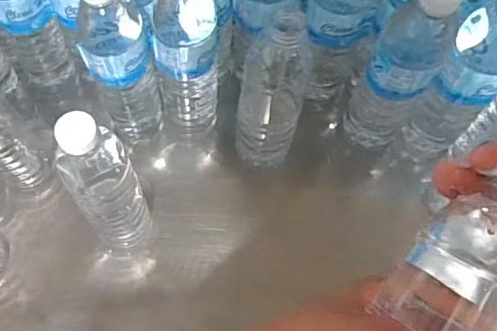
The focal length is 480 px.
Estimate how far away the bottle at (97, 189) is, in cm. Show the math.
Endpoints: (68, 112), (136, 248)
Physical span ≈ 14.2 cm
Span in pixels = √((136 − 68)² + (248 − 112)²) = 152 px
Depth = focal length × physical span / span in pixels = 480 × 14.2 / 152 = 44.8 cm
